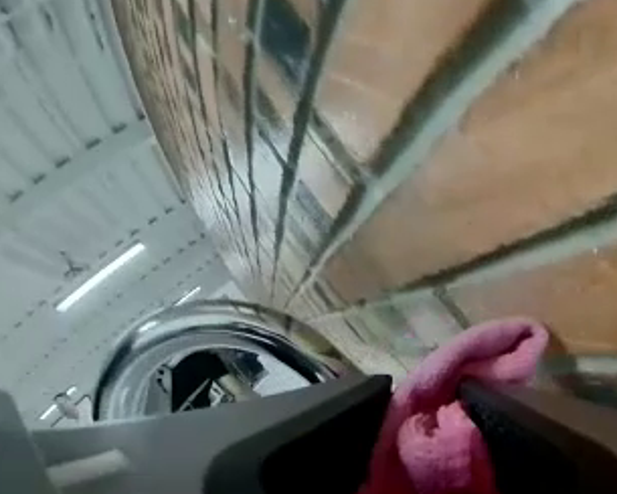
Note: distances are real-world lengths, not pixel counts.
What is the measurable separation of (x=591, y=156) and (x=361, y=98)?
93 millimetres

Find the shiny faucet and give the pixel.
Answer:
[213, 365]

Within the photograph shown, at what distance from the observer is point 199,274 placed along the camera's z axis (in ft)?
15.67

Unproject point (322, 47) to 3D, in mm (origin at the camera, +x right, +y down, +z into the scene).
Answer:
(1, -86, 122)

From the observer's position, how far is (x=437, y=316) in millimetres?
176

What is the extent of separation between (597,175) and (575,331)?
6.9 cm

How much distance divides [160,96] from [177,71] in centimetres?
37.0

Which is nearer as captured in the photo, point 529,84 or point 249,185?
point 529,84

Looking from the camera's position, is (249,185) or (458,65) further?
(249,185)

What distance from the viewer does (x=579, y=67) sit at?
0.04 metres

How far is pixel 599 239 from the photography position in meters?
0.06

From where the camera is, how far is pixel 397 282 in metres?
0.19

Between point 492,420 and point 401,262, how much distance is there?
0.11m

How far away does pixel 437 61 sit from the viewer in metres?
0.08

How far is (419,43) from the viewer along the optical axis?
80mm

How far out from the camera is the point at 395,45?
0.291 ft

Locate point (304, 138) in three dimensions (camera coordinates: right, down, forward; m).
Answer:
(-0.005, -0.065, 0.187)

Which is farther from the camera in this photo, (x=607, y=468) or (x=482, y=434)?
(x=482, y=434)
